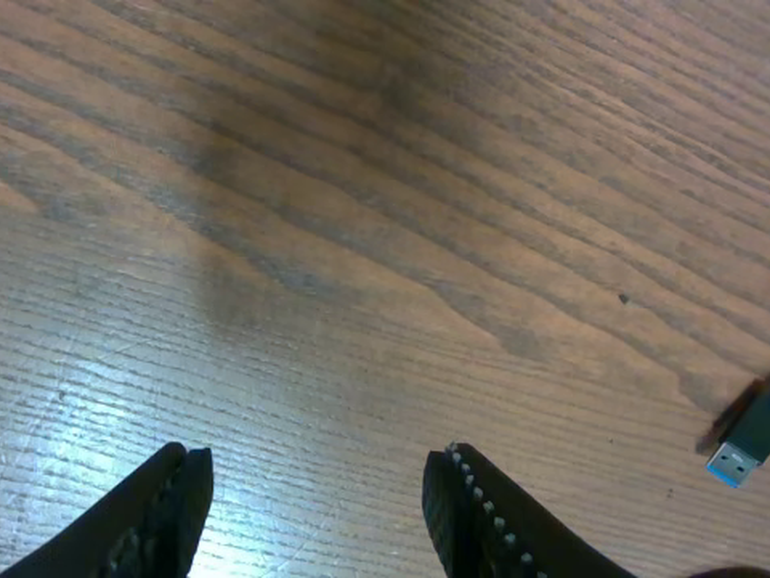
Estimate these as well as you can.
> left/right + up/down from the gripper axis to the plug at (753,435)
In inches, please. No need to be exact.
Shift 7 inches right and 3 inches down.
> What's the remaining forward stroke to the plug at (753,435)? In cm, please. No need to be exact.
Approx. 9 centimetres.
